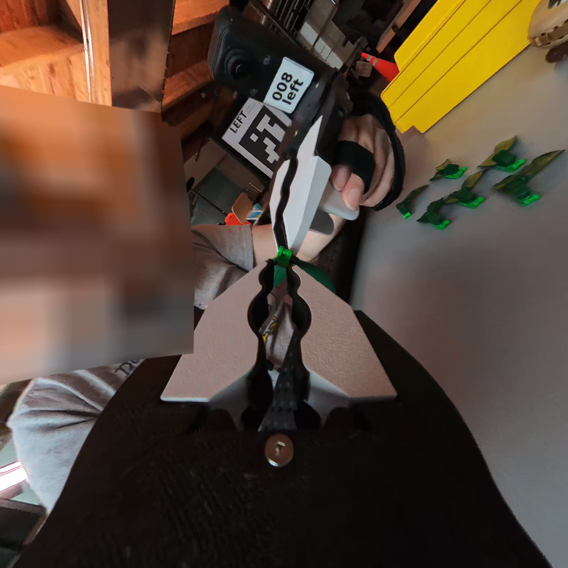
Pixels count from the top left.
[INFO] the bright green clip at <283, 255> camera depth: 14.8cm
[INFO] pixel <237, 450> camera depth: 5.0cm
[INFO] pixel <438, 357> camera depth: 18.1cm
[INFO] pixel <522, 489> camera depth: 11.4cm
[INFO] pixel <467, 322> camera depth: 17.8cm
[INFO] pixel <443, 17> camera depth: 43.1cm
